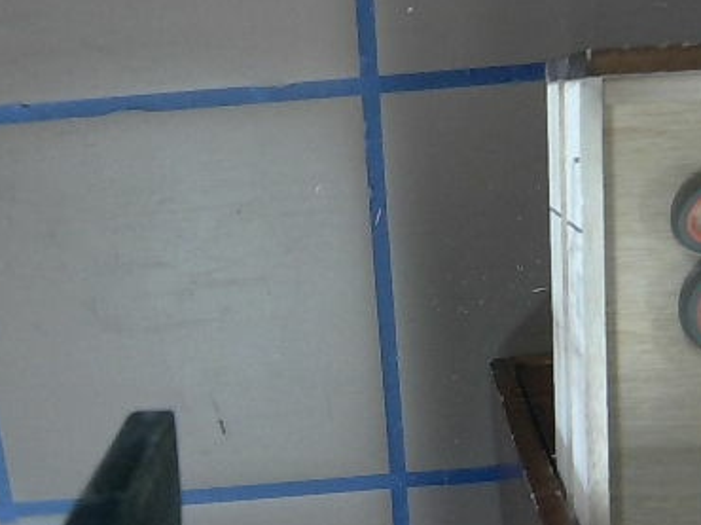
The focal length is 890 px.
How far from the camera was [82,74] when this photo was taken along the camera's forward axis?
1.563 ft

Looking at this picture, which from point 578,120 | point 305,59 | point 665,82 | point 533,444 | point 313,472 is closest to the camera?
point 578,120

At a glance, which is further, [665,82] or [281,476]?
[281,476]

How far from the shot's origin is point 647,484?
39.8cm

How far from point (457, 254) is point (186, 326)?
16.1 cm

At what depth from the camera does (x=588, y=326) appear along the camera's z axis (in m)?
0.334

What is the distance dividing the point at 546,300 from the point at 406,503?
0.151 metres

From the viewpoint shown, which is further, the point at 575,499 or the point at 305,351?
the point at 305,351

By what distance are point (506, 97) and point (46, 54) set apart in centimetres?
24.9

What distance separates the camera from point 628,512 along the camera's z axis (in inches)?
15.78

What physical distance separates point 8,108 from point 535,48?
0.942 feet

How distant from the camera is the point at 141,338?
518 millimetres

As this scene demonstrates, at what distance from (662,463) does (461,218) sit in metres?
0.169

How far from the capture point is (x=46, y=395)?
20.84 inches

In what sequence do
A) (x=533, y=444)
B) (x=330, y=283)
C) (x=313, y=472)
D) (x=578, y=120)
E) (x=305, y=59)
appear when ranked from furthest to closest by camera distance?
(x=313, y=472)
(x=330, y=283)
(x=305, y=59)
(x=533, y=444)
(x=578, y=120)

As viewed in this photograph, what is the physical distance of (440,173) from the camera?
1.599 feet

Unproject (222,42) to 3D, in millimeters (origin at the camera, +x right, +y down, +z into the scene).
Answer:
(-68, -118, 470)

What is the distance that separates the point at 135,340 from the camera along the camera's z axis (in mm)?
519

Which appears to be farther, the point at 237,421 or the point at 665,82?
the point at 237,421

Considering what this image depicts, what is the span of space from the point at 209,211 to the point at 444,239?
0.132 m

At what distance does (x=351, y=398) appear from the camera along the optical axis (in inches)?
20.71

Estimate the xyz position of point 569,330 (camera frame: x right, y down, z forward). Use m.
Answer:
(0.089, 0.028, 0.362)

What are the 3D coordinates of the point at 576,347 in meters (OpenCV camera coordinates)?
(0.089, 0.033, 0.348)
